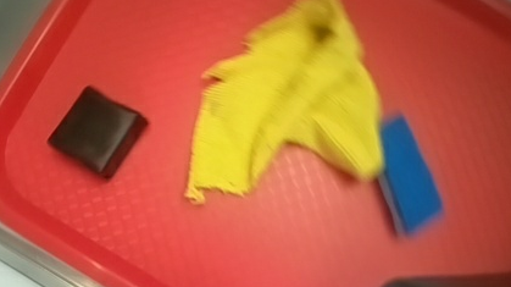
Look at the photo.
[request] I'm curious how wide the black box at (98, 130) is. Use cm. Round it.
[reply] Roughly 4 cm
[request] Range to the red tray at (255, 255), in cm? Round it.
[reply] Roughly 25 cm
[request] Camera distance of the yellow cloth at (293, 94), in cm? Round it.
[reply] Roughly 24 cm
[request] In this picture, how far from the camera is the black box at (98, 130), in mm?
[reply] Roughly 241 mm
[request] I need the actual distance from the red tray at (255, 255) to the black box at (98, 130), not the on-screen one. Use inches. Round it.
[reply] Roughly 5 in
